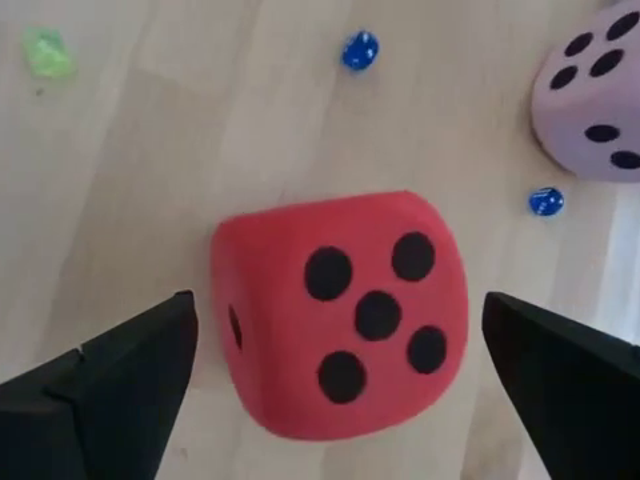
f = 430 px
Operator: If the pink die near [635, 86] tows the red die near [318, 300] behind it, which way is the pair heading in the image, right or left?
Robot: Right.
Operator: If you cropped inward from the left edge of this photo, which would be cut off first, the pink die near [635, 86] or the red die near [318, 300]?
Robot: The red die.
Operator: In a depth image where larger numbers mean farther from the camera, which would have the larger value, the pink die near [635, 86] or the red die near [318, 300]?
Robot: The pink die.
